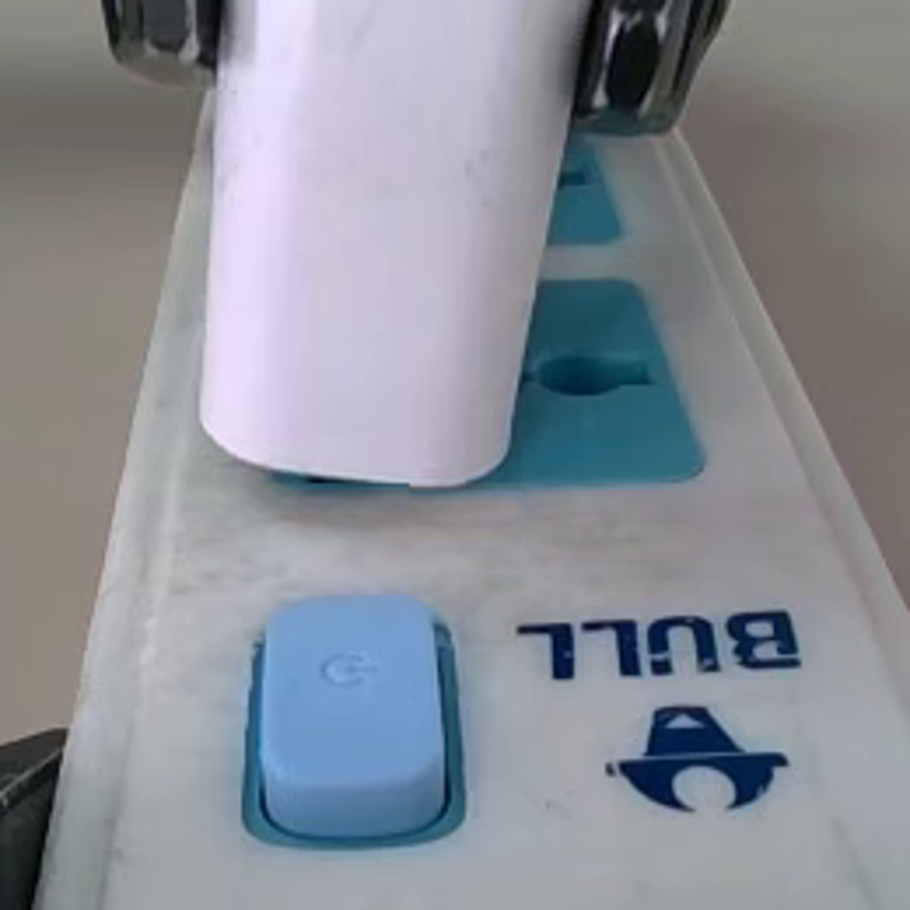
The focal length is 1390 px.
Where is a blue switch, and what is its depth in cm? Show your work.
Pixel: (351, 719)
Endpoints: (257, 719), (442, 719)
Span in pixels = 442 − 257 = 185 px
Physical span ≈ 1.1 cm
Depth = focal length × physical span ÷ span in pixels = 1390 × 1.1 ÷ 185 = 8.3 cm
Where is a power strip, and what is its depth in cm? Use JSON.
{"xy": [701, 897], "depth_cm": 7.4}
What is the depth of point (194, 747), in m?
0.084
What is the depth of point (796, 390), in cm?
11.3
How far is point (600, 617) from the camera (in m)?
0.091
